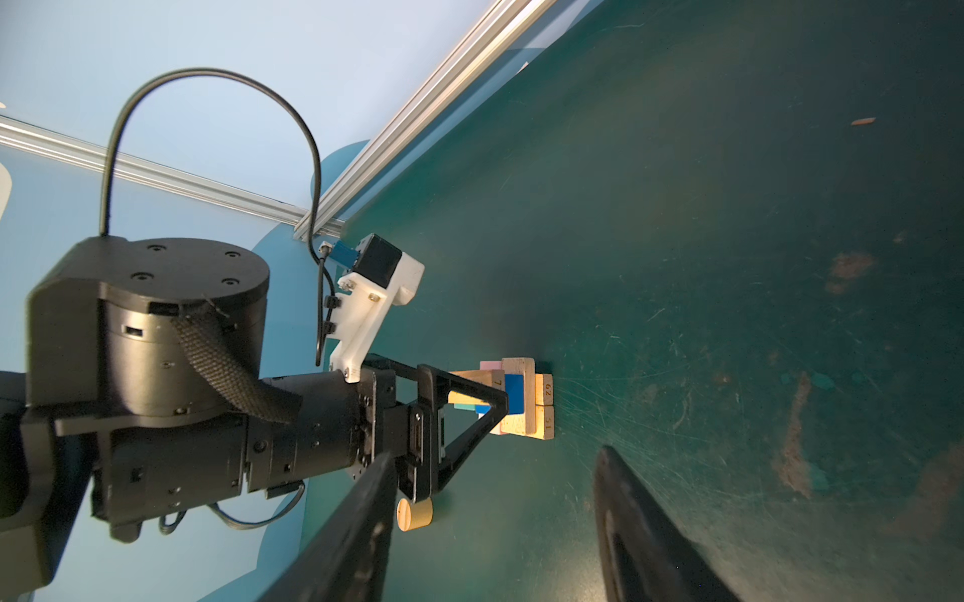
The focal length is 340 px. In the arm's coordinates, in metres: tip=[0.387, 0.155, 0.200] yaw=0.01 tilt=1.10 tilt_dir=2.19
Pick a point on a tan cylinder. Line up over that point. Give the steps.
Tan cylinder: pixel (413, 515)
Spot straight below the gripper: (701, 434)
Error right in the picture ~ -0.297 m
Error up in the picture ~ -0.089 m
Picture right, in the arm's axes = (cos(yaw), sin(yaw)) = (cos(0.01), sin(0.01)) = (1.000, 0.010)
Picture up, in the arm's axes = (-sin(yaw), cos(yaw)) = (-0.010, 1.000)
Move = error right * picture right + error up * picture up = -0.297 * (1.000, 0.010) + (-0.089) * (-0.010, 1.000) = (-0.296, -0.092) m
New position = tip + move = (0.387, 0.155) + (-0.296, -0.092) = (0.091, 0.063) m
Length of the move = sqrt((-0.296)**2 + (-0.092)**2) = 0.310 m
Lined up to begin with (within 0.02 m)? 0.310 >= 0.02, so no
